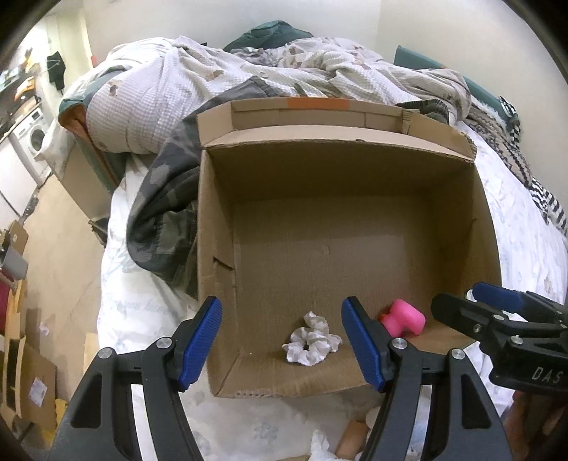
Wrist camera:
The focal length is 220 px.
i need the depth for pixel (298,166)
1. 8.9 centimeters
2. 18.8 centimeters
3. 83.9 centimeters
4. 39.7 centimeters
2
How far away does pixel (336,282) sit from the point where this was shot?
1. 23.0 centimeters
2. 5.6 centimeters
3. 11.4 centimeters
1
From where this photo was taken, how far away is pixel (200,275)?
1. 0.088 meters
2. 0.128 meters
2
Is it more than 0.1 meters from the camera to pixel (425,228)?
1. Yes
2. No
1
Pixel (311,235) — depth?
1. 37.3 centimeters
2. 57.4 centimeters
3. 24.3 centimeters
3
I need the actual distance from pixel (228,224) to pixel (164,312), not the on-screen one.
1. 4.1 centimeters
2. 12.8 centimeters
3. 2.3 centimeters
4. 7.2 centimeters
2
